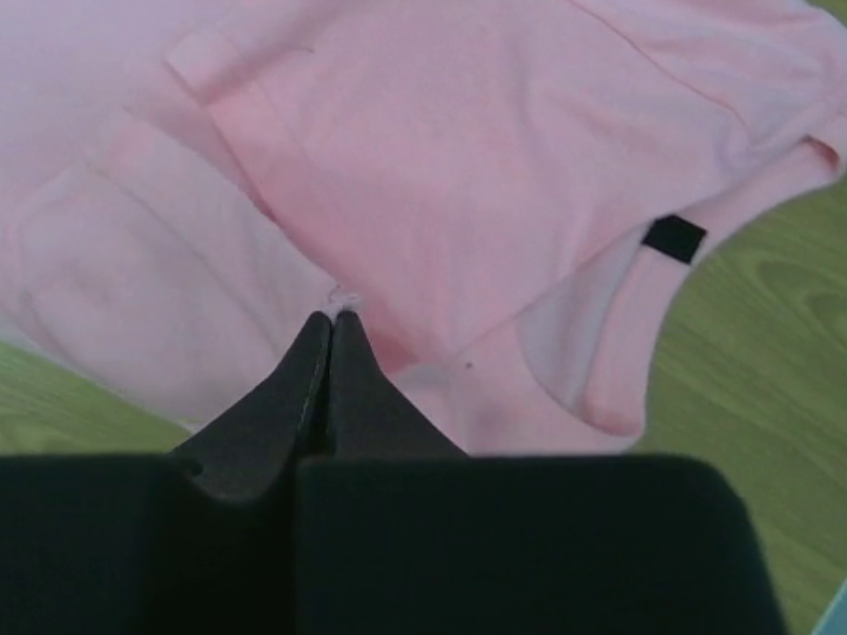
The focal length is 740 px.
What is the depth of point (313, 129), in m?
0.290
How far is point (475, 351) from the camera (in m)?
0.297
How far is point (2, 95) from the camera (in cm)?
28.4
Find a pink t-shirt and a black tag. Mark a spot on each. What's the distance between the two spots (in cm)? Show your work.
Pink t-shirt: at (147, 71), depth ≈ 28.6 cm
Black tag: at (674, 237), depth ≈ 29.9 cm
Difference across the image ≈ 22.1 cm
Depth difference = 29.9 - 28.6 = 1.3 cm
Total distance = √(difference across the image² + depth difference²) = √(22.1² + 1.3²) = 22.1 cm
